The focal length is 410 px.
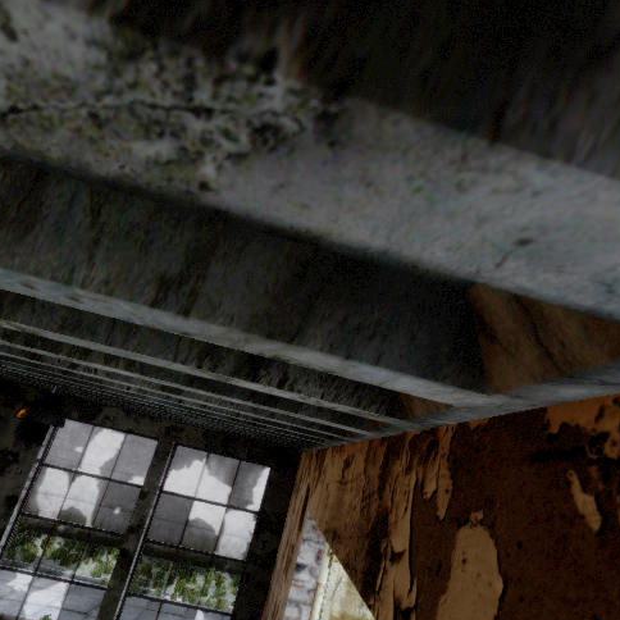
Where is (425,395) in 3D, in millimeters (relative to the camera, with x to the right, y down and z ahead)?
(245, 180, 832)

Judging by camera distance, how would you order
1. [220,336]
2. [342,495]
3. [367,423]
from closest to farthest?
1. [220,336]
2. [367,423]
3. [342,495]

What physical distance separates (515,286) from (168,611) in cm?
1341

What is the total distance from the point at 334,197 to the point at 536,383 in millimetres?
467

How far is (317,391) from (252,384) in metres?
0.20

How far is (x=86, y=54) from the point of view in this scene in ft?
0.85

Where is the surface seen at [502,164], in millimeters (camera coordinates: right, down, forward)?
(115, -86, 245)

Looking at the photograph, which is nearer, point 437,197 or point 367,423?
point 437,197

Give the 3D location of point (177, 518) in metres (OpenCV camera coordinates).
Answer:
(-5.00, 7.95, 15.35)

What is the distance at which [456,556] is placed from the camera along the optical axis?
0.84 meters

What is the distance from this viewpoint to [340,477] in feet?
8.48

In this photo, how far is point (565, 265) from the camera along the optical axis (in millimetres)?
315

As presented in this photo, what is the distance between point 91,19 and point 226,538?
1769 cm

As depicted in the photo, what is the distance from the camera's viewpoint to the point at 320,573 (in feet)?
11.9

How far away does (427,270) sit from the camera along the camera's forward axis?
2.30 feet

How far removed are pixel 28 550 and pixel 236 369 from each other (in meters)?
15.0

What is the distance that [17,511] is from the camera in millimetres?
6561

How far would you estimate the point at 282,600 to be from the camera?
3.95 meters

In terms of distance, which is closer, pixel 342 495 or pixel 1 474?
pixel 342 495

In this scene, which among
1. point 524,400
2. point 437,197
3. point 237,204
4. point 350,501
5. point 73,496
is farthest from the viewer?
point 73,496

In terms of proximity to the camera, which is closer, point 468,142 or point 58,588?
point 468,142

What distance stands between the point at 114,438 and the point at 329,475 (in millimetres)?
15715

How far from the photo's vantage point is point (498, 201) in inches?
10.7
